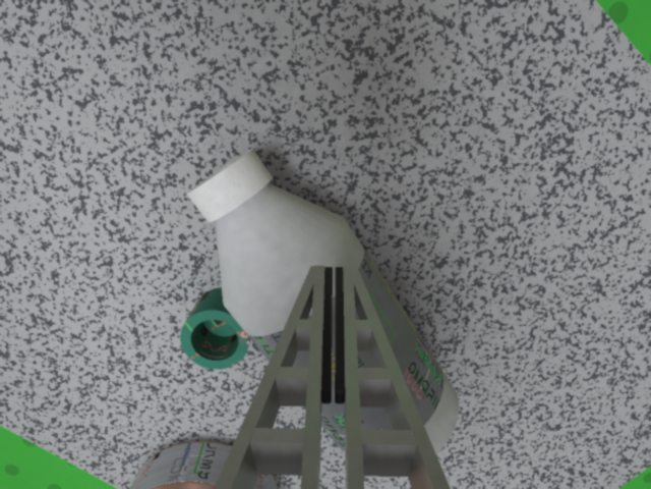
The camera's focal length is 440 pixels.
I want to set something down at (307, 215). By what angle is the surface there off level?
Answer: 69°
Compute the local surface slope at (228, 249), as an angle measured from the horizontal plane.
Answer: 46°
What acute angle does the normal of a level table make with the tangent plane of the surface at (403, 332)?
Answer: 27°
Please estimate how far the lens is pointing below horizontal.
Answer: 70°
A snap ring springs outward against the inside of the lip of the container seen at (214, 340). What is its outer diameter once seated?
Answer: 2.1 cm
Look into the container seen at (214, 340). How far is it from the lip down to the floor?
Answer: 2.0 cm
